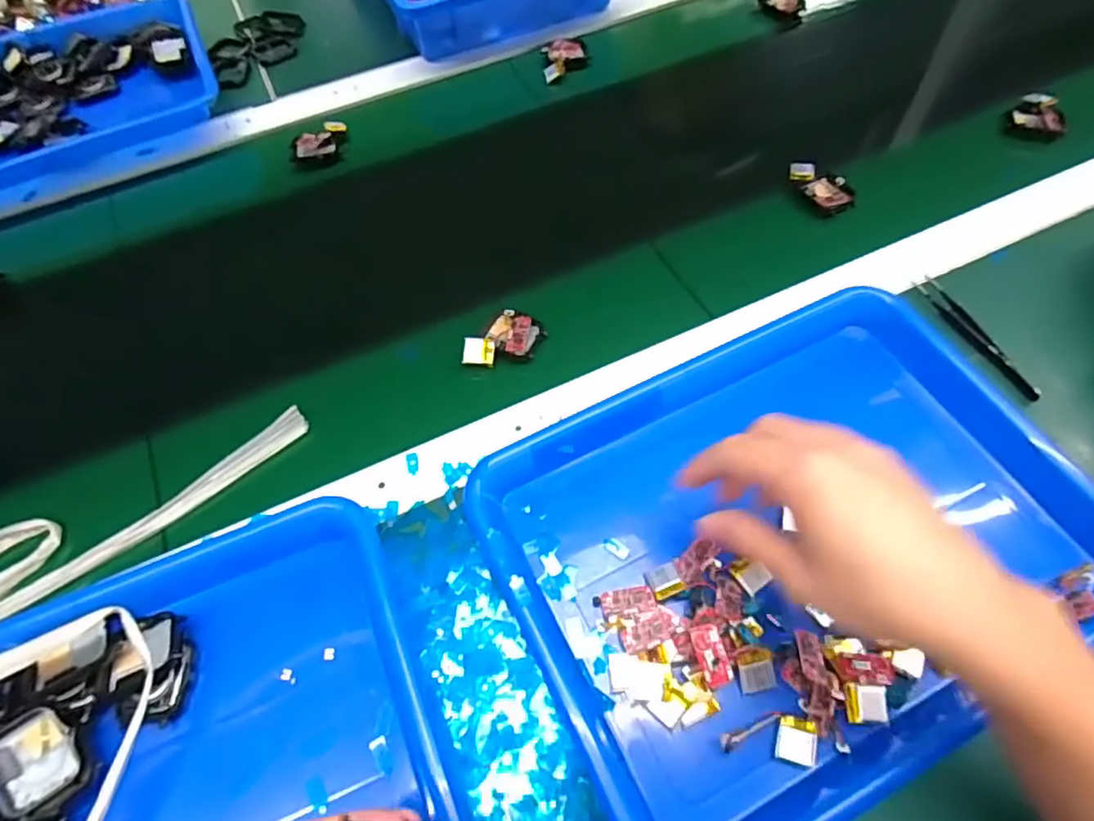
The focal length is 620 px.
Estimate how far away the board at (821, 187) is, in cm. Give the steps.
Edge pixels: (795, 162), (843, 211)
Real size ≈ 5.9 cm
Size in pixels = sqrt((843 - 795)^2 + (211 - 162)^2) = 69 px
Distance = focal length * real size / size in pixels = 620 * 5.9 / 69 = 53.0 cm
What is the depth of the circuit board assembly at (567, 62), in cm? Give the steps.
Edge pixels: (540, 53), (588, 53)
Real size ≈ 5.0 cm
Size in pixels = 588 - 540 = 48 px
Distance = focal length * real size / size in pixels = 620 * 5.0 / 48 = 64.6 cm
